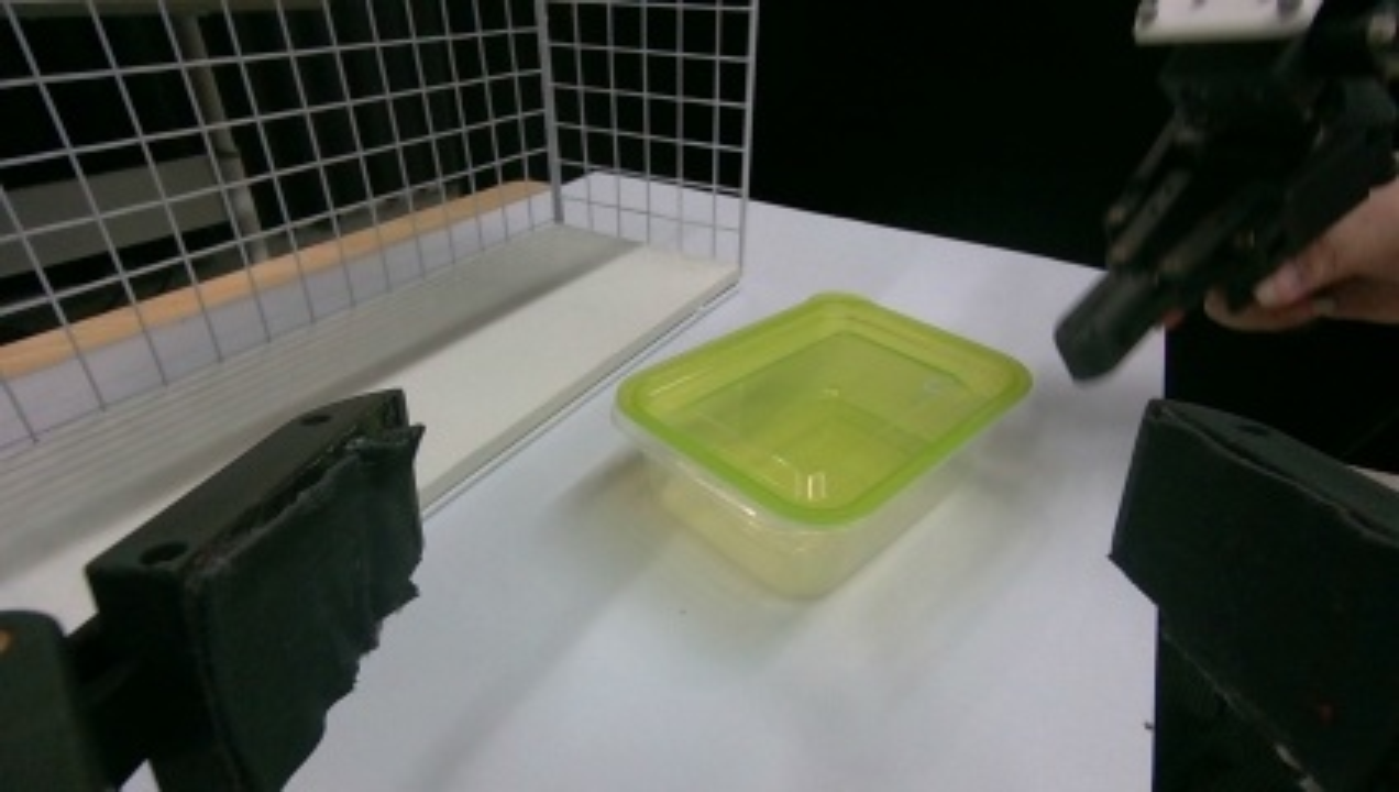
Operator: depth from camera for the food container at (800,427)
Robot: It's about 34.2 centimeters away.
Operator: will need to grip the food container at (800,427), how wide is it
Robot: It's about 11.4 centimeters across.
